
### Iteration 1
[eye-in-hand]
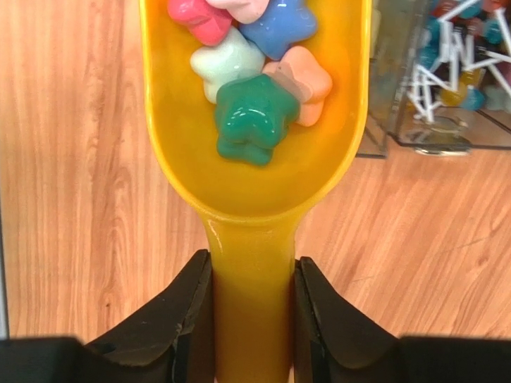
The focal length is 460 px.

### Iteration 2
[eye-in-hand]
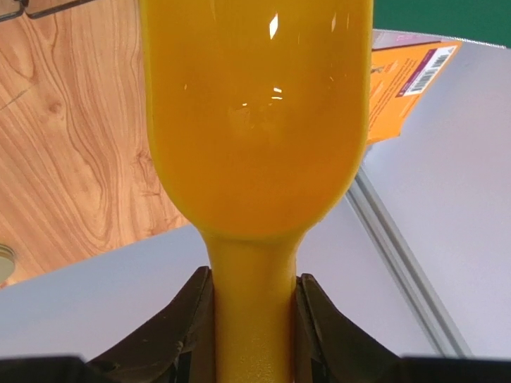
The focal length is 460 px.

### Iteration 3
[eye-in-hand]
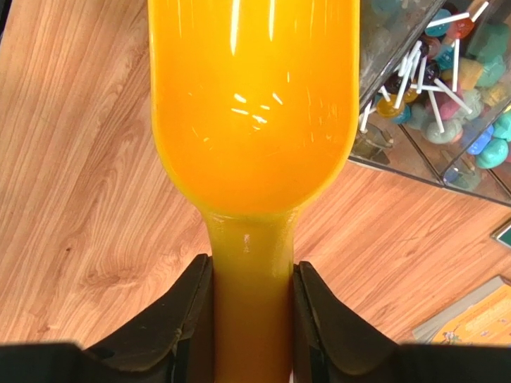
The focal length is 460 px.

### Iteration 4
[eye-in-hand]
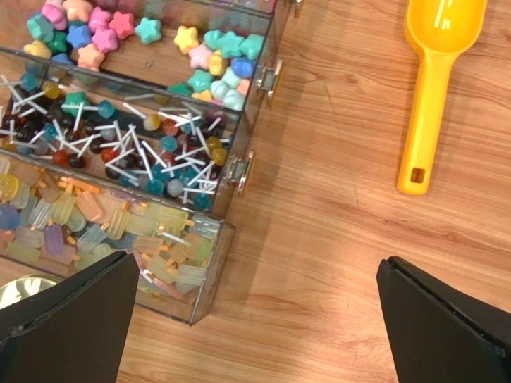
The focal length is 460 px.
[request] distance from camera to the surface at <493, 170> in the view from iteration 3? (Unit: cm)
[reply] 32.9 centimeters.
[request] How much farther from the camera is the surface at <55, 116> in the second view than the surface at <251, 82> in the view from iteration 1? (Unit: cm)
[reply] 19.0 centimeters.
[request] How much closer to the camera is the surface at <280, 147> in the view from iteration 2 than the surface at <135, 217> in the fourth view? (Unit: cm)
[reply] 29.7 centimeters.
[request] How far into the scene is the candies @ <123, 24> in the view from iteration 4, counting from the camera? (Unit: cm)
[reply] 41.2 centimeters.
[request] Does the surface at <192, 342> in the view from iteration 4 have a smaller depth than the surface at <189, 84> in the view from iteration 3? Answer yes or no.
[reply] No.
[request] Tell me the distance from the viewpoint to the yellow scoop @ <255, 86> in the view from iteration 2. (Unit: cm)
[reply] 10.1 centimeters.
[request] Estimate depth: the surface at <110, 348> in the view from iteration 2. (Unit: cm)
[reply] 7.1 centimeters.
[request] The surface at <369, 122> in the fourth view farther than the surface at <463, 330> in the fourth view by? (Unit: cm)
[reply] 31.5 centimeters.
